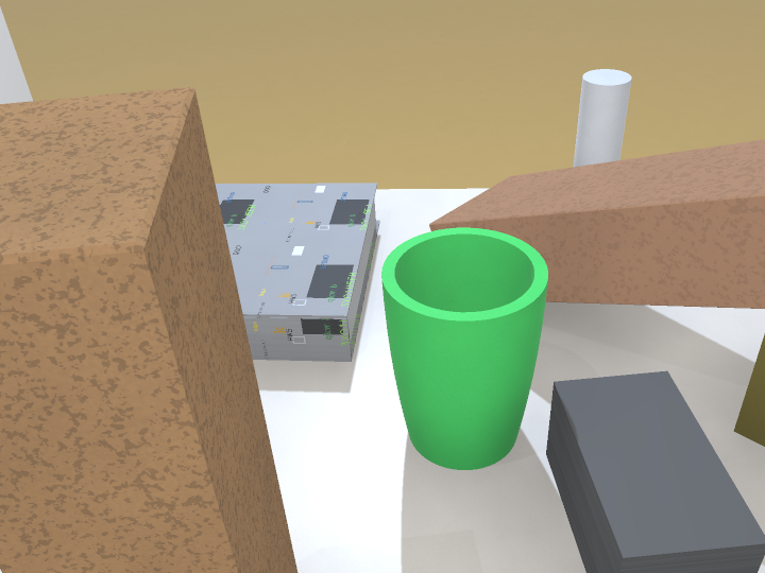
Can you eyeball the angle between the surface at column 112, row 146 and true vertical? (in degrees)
90
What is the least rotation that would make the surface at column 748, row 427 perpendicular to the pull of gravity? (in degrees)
90
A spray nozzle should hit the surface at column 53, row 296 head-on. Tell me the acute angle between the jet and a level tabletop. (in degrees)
0
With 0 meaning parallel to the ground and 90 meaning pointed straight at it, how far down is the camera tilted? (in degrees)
35
